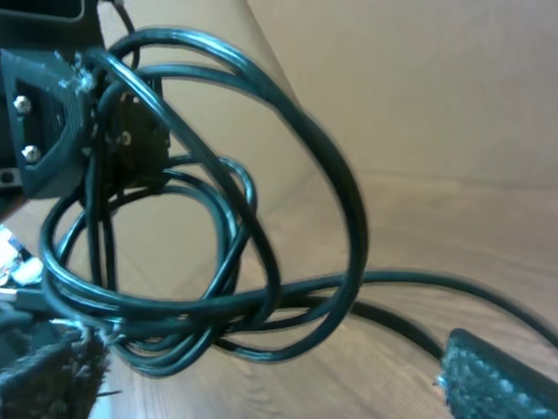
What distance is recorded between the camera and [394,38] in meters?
0.657

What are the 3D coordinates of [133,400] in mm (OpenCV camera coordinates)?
(-287, 377, 741)

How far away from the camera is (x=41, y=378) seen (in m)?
0.068

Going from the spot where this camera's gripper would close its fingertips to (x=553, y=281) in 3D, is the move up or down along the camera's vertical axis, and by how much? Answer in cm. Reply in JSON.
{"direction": "down", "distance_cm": 5.6}

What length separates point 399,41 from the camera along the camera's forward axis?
65.2cm

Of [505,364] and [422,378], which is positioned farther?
[422,378]

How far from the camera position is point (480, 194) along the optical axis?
0.681 metres

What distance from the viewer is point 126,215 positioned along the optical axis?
0.934m

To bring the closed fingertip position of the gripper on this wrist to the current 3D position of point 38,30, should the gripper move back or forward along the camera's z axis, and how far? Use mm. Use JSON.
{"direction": "forward", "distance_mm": 91}

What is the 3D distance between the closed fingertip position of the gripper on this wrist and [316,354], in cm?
53.4

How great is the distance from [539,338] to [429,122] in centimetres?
42.7

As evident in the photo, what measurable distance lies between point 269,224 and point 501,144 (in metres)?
0.603

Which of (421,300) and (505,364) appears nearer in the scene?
(505,364)

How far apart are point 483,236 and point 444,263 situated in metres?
0.075

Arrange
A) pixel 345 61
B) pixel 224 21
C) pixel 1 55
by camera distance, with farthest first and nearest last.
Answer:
1. pixel 224 21
2. pixel 345 61
3. pixel 1 55

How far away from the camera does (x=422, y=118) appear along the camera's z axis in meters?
0.724

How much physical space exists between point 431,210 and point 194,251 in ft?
2.025

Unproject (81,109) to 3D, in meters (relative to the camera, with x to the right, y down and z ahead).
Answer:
(-0.065, -0.033, 0.124)

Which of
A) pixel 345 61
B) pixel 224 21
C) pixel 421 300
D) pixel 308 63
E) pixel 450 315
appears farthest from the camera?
pixel 224 21

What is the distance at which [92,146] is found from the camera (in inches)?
5.37

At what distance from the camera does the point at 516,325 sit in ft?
1.495

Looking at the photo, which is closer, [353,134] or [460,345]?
[460,345]

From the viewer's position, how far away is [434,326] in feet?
1.691

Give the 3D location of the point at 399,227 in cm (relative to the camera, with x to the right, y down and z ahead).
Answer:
(23.4, 3.5, 73.3)

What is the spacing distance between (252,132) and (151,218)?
0.362m

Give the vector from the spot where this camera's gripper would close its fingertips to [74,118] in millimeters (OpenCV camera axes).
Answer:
(-70, -66, 34)

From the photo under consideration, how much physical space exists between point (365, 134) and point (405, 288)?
43.3 cm
